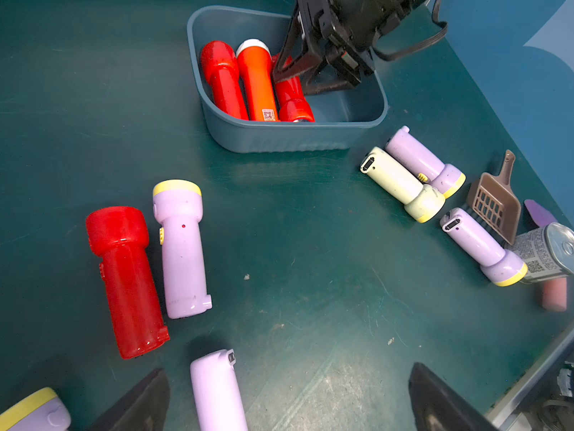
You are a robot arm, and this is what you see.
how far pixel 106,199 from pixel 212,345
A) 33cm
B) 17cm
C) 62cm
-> B)
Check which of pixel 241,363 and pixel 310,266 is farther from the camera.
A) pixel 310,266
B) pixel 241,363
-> A)
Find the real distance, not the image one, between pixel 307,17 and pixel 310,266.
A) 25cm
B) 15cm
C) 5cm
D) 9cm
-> A)
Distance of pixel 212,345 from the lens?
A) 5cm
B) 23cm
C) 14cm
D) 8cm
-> B)
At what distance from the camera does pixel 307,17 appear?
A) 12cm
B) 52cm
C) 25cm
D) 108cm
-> C)
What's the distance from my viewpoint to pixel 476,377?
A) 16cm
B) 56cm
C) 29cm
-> C)
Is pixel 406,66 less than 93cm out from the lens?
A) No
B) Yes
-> B)
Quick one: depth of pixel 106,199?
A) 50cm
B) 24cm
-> B)
